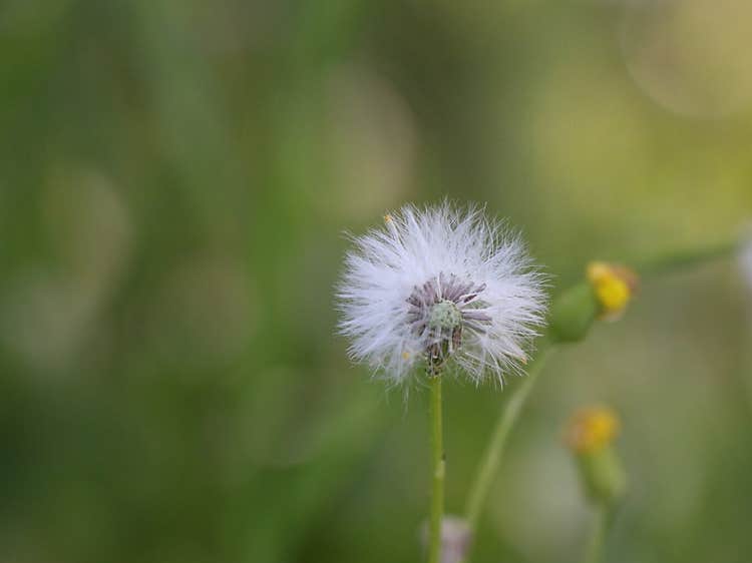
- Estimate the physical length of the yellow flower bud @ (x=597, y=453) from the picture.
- 1.2 centimeters
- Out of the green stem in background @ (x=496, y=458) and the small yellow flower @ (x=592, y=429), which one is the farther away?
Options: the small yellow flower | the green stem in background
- the small yellow flower
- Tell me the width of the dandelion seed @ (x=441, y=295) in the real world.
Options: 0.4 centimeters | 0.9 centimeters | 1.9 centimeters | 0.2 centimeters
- 1.9 centimeters
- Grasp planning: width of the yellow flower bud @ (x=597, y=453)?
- 0.4 centimeters
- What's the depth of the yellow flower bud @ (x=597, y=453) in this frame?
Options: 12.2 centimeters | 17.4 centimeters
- 17.4 centimeters
